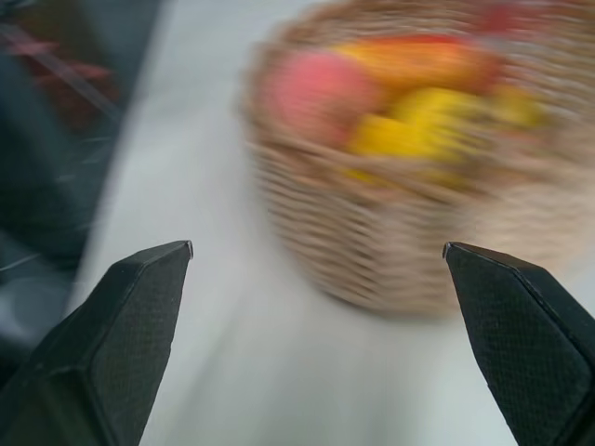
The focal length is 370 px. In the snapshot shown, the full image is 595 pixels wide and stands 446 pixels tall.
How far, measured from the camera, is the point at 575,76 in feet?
0.649

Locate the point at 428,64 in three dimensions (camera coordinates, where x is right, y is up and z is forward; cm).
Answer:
(8.8, 10.3, 24.1)

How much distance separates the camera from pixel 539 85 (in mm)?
204

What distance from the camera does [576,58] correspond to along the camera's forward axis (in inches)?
7.90

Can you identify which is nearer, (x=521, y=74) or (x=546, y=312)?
(x=546, y=312)

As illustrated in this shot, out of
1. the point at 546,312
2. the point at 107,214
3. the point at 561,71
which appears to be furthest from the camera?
the point at 107,214

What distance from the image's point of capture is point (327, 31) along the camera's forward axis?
26.2 cm

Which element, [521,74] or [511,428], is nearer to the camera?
[511,428]

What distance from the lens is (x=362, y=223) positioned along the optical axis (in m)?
0.145

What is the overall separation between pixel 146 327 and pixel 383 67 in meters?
0.228

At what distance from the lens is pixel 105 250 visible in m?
0.262

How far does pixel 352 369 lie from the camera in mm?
177

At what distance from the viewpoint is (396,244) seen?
0.495 feet

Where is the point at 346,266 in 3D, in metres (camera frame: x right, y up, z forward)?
(0.025, -0.021, 0.174)

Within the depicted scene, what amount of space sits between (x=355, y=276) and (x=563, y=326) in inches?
4.71

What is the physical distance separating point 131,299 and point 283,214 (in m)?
0.114

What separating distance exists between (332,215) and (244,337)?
0.301ft

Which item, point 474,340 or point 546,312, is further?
point 474,340

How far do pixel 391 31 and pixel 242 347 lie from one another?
0.774 feet

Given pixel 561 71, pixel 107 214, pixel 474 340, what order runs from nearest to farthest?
pixel 474 340
pixel 561 71
pixel 107 214

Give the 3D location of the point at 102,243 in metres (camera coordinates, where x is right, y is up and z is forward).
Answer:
(-0.140, -0.017, 0.267)

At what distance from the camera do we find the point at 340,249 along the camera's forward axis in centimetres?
16.6

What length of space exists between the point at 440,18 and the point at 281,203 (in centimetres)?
18.4
